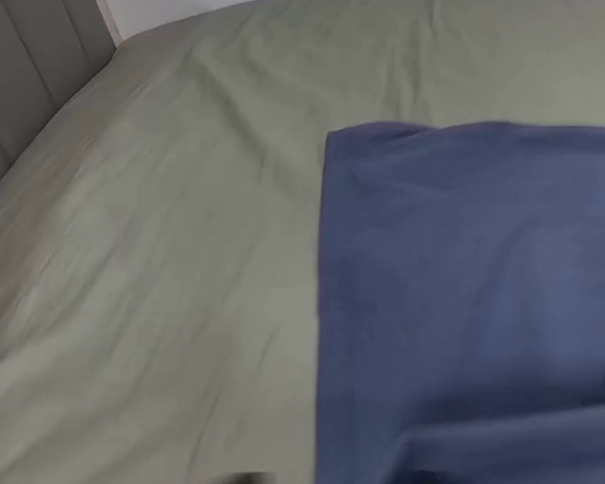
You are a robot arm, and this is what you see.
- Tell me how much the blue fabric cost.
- Can't tell from the photo.
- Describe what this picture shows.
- A piece of blue fabric lies on a bed covered with a greenish-grey sheet, with part of a grey padded headboard in the upper left corner.
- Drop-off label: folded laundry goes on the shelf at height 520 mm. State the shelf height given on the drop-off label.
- 520 mm
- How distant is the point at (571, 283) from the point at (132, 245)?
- Approximately 12.2 inches
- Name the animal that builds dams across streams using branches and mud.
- The beaver builds dams from branches and mud.
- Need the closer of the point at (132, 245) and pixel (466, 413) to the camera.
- Pixel (466, 413)
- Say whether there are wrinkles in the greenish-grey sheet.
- Yes, there are wrinkles.
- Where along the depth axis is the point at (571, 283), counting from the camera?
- Approximately 8.0 inches
